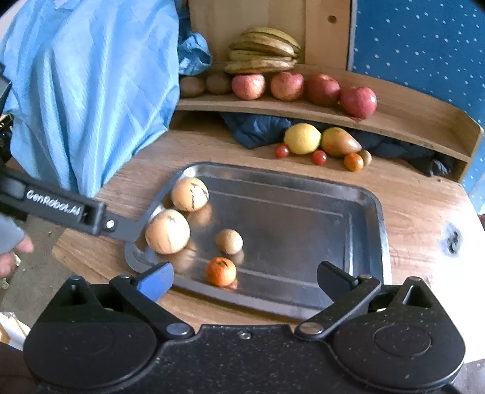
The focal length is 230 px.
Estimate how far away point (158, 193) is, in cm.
30.5
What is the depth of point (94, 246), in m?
0.257
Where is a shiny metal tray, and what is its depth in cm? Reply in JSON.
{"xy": [293, 222], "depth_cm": 27.5}
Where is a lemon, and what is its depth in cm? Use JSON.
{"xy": [302, 138], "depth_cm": 34.7}
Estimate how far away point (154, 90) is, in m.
0.368
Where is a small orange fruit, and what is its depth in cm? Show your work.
Location: (221, 271)
Edges: (206, 267), (235, 276)
Size in pixels = √((235 - 206)² + (276 - 267)²) = 30 px
Real size ≈ 2.9 cm
Distance from the camera = focal length × real size / size in pixels = 230 × 2.9 / 30 = 22.2 cm
